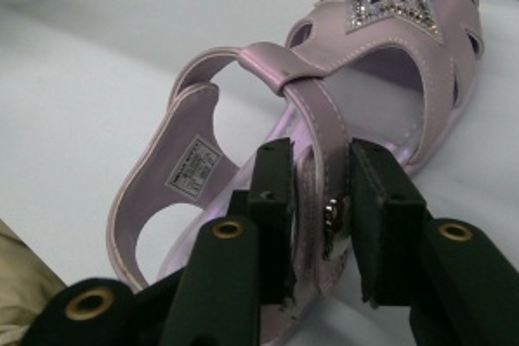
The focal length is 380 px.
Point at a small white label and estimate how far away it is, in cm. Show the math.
Position in the image: (197, 162)
Edge pixels: (181, 191), (208, 143)
Size in the image = sqrt((208 - 181)^2 + (191 - 143)^2) = 55 px
True size: about 1.7 cm
Distance = focal length * true size / size in the image = 380 * 1.7 / 55 = 11.7 cm
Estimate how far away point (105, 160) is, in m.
0.195
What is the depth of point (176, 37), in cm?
23.3
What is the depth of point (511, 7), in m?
0.171
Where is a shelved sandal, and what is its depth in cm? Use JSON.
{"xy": [370, 70], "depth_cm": 17.5}
